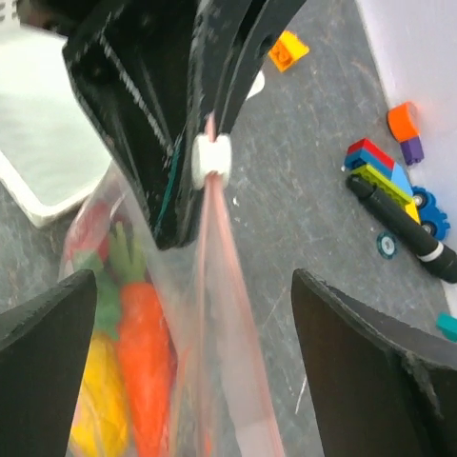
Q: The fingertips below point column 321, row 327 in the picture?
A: No
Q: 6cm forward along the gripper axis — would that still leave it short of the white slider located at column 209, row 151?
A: No
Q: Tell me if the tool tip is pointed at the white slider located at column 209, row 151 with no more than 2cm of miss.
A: No
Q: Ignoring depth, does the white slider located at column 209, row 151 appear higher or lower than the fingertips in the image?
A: Higher
